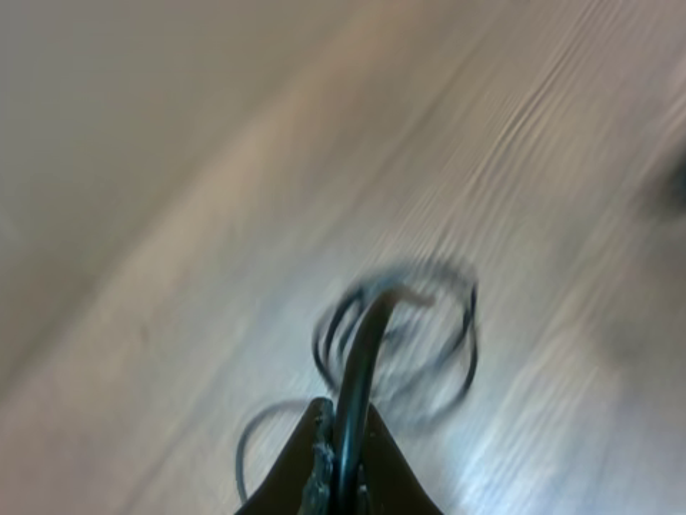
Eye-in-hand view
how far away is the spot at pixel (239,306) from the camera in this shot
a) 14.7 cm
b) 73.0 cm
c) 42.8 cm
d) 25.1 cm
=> c
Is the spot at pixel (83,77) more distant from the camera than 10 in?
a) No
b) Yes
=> b
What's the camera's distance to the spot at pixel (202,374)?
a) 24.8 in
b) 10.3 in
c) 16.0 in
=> c
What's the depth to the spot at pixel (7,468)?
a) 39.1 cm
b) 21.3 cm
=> a
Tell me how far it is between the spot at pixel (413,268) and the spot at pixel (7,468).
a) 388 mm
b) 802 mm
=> a
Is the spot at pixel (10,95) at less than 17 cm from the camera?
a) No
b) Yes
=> a
